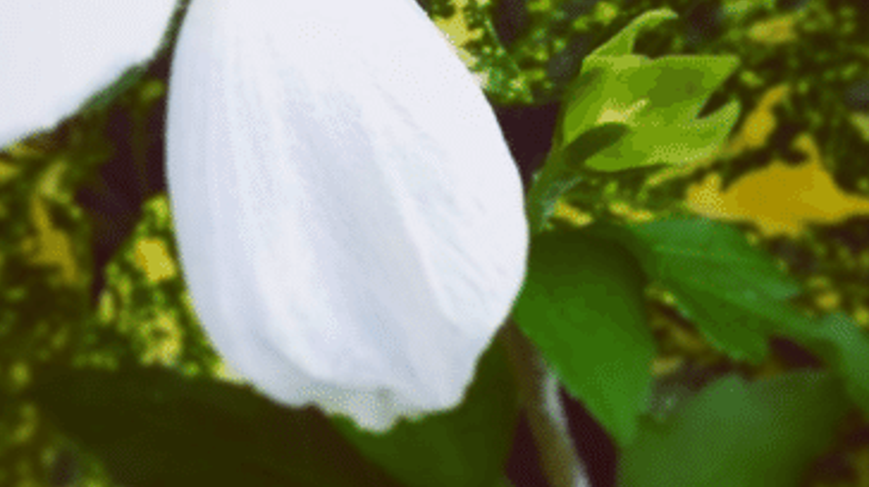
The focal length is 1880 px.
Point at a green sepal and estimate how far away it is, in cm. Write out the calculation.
Pixel: (645, 103)
Endpoints: (562, 118), (736, 68)
Span in the image = √((736 − 562)² + (118 − 68)²) = 181 px
True span ≈ 1.5 cm
Distance = focal length × true span / span in the image = 1880 × 1.5 / 181 = 15.6 cm
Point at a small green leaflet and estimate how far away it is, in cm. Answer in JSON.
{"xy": [765, 313], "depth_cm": 16.7}
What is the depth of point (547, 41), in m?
0.167
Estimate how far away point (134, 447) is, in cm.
19.3
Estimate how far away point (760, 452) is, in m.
0.217
